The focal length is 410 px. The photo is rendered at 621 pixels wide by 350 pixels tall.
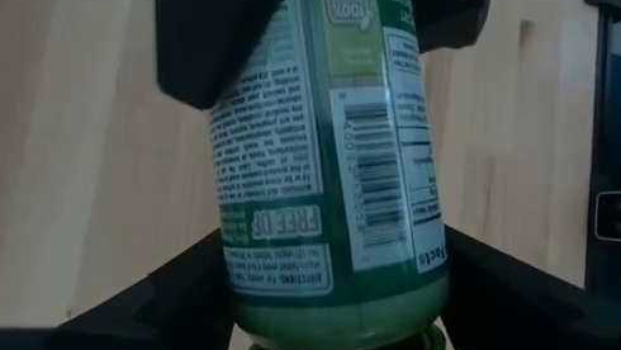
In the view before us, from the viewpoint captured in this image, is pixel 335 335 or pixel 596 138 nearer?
pixel 335 335

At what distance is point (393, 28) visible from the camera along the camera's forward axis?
3.22 inches

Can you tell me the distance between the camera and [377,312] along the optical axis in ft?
0.243

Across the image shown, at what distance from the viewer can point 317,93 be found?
76 mm

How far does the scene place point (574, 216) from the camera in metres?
0.382

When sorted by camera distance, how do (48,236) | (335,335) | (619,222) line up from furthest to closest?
(619,222), (48,236), (335,335)

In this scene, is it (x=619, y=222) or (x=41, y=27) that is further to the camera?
(x=619, y=222)

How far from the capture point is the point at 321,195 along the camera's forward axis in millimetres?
75

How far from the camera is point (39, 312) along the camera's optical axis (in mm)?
252

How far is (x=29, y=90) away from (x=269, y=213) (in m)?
0.262

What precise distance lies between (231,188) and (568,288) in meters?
0.063

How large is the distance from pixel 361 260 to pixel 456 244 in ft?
0.096

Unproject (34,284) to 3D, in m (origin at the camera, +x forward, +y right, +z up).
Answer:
(0.252, -0.174, -0.069)

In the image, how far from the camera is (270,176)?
77 mm

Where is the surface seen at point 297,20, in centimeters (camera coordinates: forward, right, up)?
(7.5, -0.3, 2.8)

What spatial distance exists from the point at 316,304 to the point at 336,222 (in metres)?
0.015

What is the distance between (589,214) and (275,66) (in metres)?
0.414

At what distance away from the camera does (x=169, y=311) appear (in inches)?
2.44

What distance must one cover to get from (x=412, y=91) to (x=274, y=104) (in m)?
0.028

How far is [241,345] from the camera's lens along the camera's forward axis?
0.286 meters

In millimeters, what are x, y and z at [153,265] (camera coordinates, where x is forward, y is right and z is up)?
(274, -106, -61)

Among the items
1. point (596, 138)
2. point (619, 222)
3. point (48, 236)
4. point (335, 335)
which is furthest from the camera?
point (596, 138)

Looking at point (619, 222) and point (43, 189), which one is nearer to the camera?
point (43, 189)
